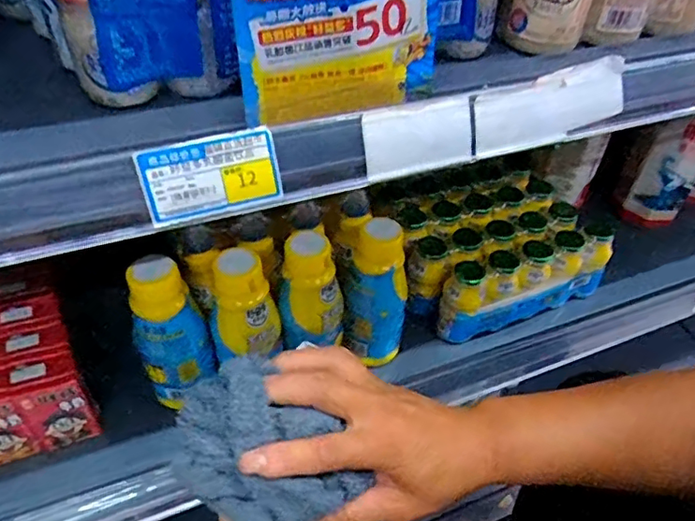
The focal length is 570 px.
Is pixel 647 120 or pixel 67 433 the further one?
pixel 67 433

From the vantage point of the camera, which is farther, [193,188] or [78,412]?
[78,412]

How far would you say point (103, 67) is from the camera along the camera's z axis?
0.314 m

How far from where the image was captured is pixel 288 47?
0.303 m

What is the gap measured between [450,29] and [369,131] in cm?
9.3

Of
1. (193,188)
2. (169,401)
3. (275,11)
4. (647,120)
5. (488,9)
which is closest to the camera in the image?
(275,11)

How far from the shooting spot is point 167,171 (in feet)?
1.024

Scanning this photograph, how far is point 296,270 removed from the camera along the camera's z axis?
1.655 feet

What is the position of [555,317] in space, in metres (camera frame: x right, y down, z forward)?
(0.245, 0.068, 0.658)

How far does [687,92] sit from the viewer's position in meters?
0.425

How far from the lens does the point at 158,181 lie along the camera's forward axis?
31.2cm

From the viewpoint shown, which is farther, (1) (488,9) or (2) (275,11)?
(1) (488,9)

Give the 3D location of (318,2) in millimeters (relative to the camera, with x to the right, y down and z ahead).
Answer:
(-13, -126, 290)

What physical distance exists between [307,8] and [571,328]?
51.2cm

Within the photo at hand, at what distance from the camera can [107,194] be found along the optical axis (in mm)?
313

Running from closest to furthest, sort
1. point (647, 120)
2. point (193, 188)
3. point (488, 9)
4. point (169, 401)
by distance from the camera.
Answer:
point (193, 188)
point (488, 9)
point (647, 120)
point (169, 401)

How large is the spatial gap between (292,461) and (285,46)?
0.220m

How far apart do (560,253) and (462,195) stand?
132mm

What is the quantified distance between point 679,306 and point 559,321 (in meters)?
0.174

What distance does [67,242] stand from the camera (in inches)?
12.33

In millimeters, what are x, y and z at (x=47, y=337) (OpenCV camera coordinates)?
(-263, 69, 517)

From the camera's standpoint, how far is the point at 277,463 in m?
0.310

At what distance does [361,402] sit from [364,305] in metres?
0.199
